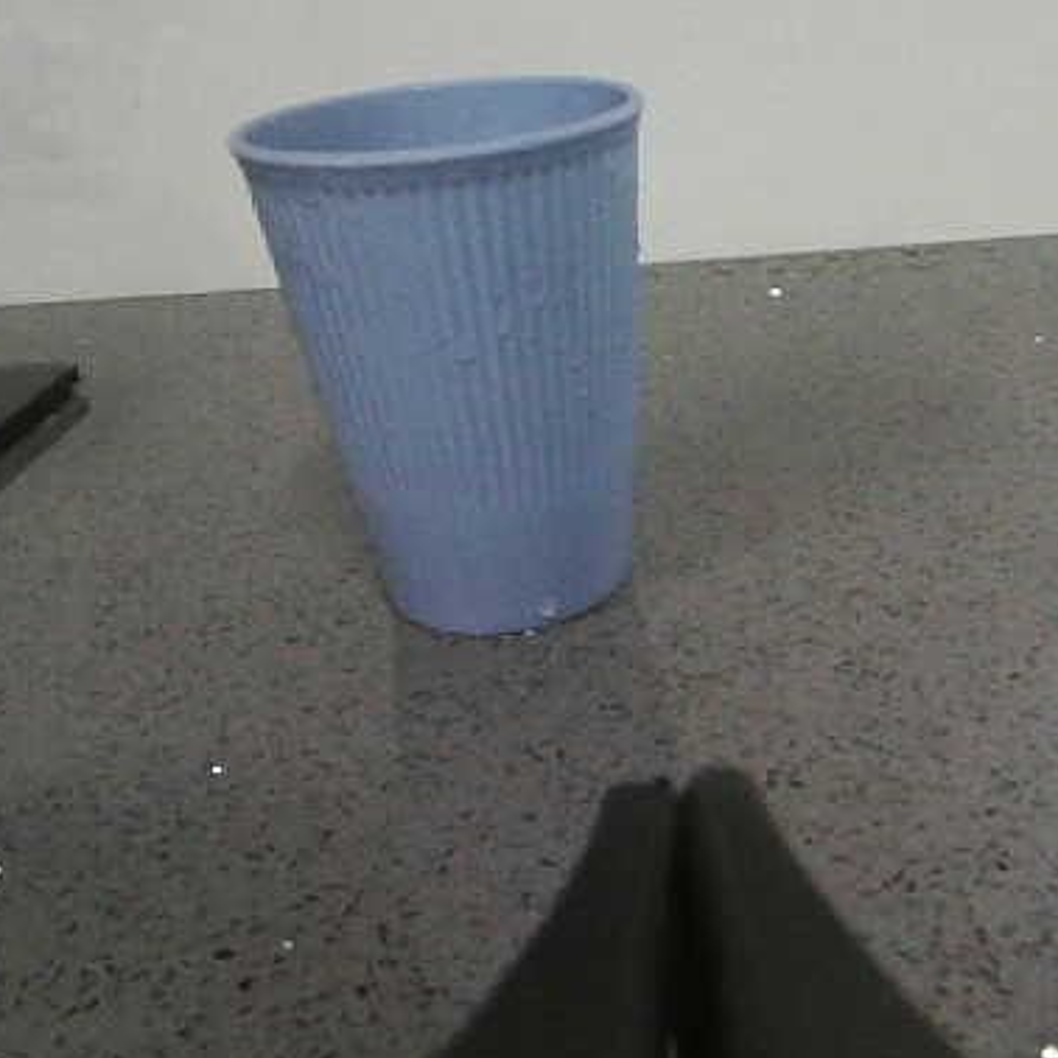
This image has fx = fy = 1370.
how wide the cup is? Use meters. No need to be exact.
~0.07 m
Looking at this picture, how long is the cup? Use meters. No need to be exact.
~0.12 m
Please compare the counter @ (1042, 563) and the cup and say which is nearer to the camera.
the cup
